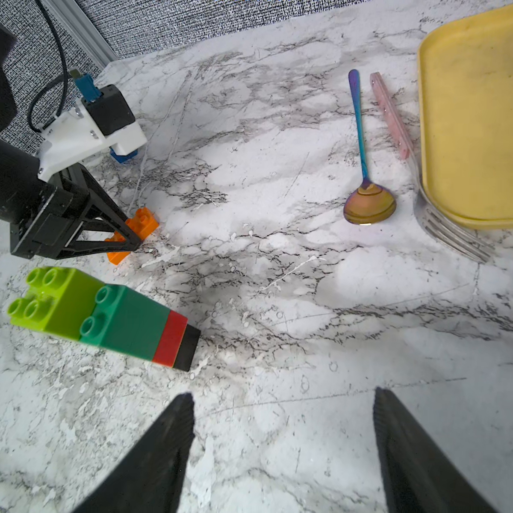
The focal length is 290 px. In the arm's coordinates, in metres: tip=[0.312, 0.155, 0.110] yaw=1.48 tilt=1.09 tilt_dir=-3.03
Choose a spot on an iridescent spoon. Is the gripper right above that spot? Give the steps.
Iridescent spoon: at (369, 207)
Where the gripper would land: (342, 431)
Error right in the image ≈ 0.040 m
Error up in the image ≈ 0.136 m
Image right, in the arm's axes = (cos(yaw), sin(yaw)) = (cos(1.48), sin(1.48)) = (0.091, 0.996)
Image up, in the arm's axes = (-sin(yaw), cos(yaw)) = (-0.996, 0.091)
Move = error right · image right + error up · image up = 0.040 · (0.091, 0.996) + 0.136 · (-0.996, 0.091) = (-0.132, 0.052) m
Goal = tip + move = (0.312, 0.155) + (-0.132, 0.052) = (0.180, 0.207) m
Distance to move = √((-0.132)² + 0.052²) = 0.142 m
Lined up (within 0.02 m)? 0.142 ≥ 0.02, so no
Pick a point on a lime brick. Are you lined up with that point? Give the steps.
Lime brick: at (56, 305)
Where the gripper would land: (342, 431)
Error right in the image ≈ -0.117 m
Error up in the image ≈ 0.046 m
Image right, in the arm's axes = (cos(yaw), sin(yaw)) = (cos(1.48), sin(1.48)) = (0.091, 0.996)
Image up, in the arm's axes = (-sin(yaw), cos(yaw)) = (-0.996, 0.091)
Move = error right · image right + error up · image up = -0.117 · (0.091, 0.996) + 0.046 · (-0.996, 0.091) = (-0.056, -0.112) m
Goal = tip + move = (0.312, 0.155) + (-0.056, -0.112) = (0.256, 0.043) m
Distance to move = √((-0.056)² + (-0.112)²) = 0.125 m
Lined up (within 0.02 m)? 0.125 ≥ 0.02, so no
